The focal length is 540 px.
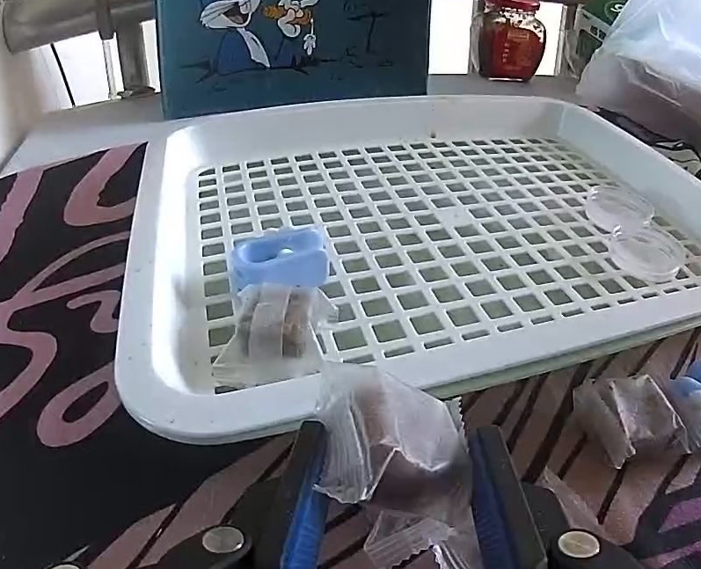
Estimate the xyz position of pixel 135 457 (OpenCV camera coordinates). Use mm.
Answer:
(-76, 60, 173)

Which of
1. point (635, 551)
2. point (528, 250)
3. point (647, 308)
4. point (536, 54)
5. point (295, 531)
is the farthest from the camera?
point (536, 54)

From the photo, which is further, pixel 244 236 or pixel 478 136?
pixel 478 136

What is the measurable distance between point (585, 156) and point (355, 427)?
0.33 m

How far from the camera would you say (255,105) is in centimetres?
47.9

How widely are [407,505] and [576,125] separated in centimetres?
35.4

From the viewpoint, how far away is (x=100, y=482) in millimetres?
163

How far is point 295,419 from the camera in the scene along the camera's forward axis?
14.5 cm

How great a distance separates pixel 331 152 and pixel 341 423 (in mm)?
266

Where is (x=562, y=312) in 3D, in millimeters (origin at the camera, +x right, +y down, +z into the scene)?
(90, 12, 217)

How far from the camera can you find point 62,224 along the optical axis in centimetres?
30.1

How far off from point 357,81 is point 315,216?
0.859 ft

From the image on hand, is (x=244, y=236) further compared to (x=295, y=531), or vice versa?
(x=244, y=236)

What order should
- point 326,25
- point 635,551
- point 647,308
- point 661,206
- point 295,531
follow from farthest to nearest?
point 326,25 > point 661,206 > point 647,308 > point 635,551 > point 295,531

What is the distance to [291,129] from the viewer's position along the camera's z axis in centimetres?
34.7

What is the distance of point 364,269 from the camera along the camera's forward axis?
0.798 feet

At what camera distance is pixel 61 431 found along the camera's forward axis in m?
0.18

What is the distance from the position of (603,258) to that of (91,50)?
827 mm

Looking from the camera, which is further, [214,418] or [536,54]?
[536,54]

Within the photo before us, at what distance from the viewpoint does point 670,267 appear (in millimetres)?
239

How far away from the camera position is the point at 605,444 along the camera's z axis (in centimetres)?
16.4

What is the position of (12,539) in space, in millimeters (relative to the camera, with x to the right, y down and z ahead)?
(-115, 83, 141)

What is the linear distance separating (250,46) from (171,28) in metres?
0.07
